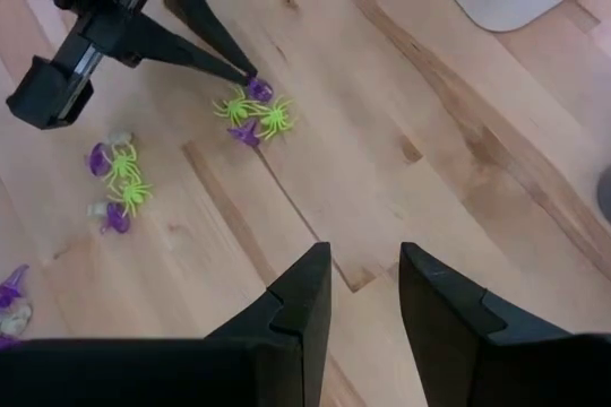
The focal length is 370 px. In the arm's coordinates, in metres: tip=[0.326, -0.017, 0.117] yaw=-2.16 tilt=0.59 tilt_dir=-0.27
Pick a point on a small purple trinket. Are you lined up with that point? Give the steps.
Small purple trinket: at (260, 91)
Going straight down, the gripper lands at: (395, 269)
Offset right in the picture ≈ -0.090 m
Offset up in the picture ≈ 0.124 m
Picture right, in the arm's axes = (cos(yaw), sin(yaw)) = (cos(-2.16), sin(-2.16)) = (-0.556, -0.831)
Picture up, in the arm's axes = (-sin(yaw), cos(yaw)) = (0.831, -0.556)
Move = offset right × picture right + offset up × picture up = -0.090 × (-0.556, -0.831) + 0.124 × (0.831, -0.556) = (0.153, 0.006) m
Target = tip + move = (0.326, -0.017) + (0.153, 0.006) = (0.479, -0.011) m
Length of the move = √(0.153² + 0.006²) = 0.153 m
Lined up (within 0.02 m)? 0.153 ≥ 0.02, so no
